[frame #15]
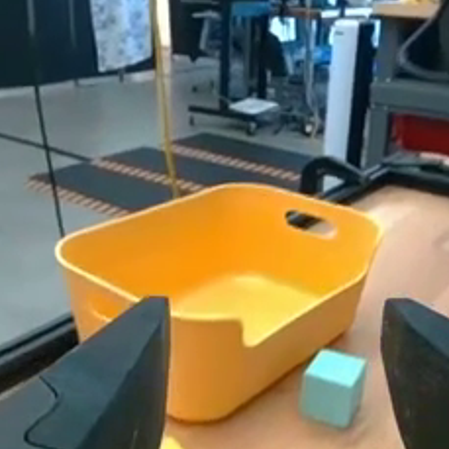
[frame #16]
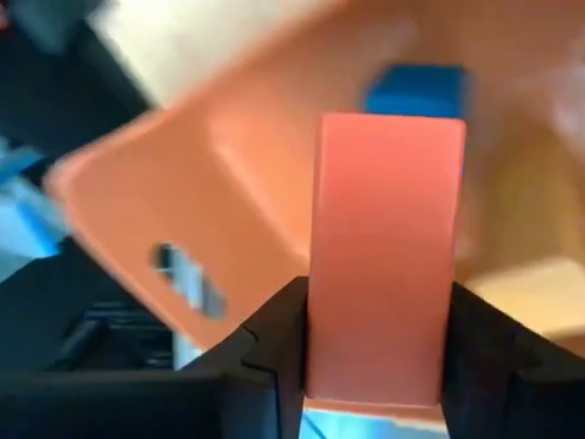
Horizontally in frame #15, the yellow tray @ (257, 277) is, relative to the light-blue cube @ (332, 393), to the left.
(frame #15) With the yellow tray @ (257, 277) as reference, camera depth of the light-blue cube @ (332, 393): closer.
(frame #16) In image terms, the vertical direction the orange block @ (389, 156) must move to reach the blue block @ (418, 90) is up.
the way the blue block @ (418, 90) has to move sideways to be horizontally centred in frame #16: left.
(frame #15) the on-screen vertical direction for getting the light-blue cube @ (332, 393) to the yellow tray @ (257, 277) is up
